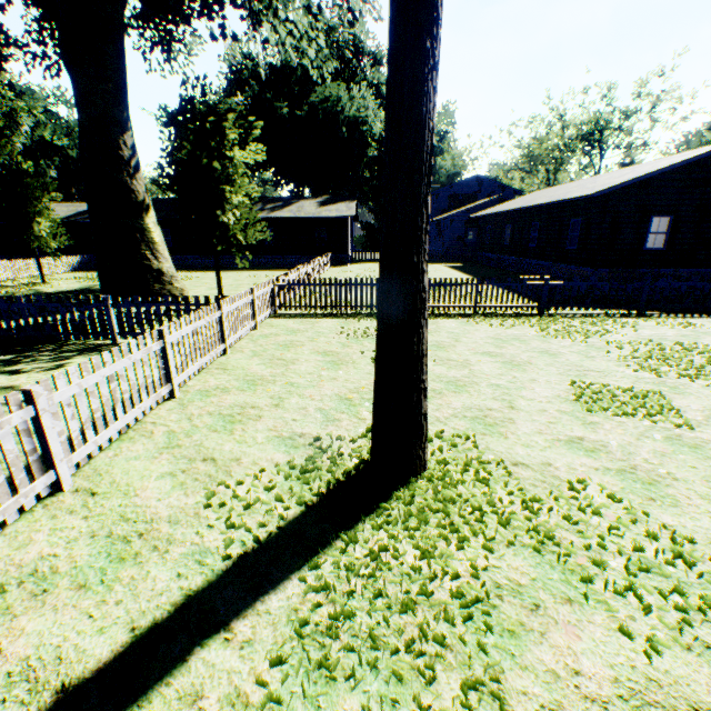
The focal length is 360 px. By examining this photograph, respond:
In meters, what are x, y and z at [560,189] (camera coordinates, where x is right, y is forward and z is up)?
(14.91, 25.86, 12.08)

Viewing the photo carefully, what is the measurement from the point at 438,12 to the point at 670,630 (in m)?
5.07

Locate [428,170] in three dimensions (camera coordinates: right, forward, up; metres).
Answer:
(0.68, 3.30, 1.72)

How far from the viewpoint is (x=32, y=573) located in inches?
122

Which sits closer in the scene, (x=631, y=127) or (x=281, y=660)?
(x=281, y=660)

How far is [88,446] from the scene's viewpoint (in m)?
4.50

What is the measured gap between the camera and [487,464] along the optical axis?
4.46 meters

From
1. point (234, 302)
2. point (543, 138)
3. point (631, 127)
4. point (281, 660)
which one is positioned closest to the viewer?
point (281, 660)

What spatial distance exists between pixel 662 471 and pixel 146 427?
23.2ft

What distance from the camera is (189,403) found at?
625 cm

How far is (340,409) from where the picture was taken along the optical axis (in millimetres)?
6004

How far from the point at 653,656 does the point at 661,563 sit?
3.18 feet

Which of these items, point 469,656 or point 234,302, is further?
point 234,302

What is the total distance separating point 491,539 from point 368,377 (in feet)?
14.1

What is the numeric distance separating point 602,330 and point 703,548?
894cm

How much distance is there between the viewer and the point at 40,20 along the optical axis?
2156cm

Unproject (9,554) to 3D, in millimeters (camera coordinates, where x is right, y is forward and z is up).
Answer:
(-3205, 3293, -1847)

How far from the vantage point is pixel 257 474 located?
4270mm

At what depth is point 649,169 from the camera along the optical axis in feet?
55.6

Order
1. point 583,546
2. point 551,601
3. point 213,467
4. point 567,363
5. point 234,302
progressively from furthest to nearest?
1. point 234,302
2. point 567,363
3. point 213,467
4. point 583,546
5. point 551,601

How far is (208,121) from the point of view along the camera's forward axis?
1322 cm

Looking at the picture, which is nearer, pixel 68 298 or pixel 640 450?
pixel 640 450

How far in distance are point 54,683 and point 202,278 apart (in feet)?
85.2
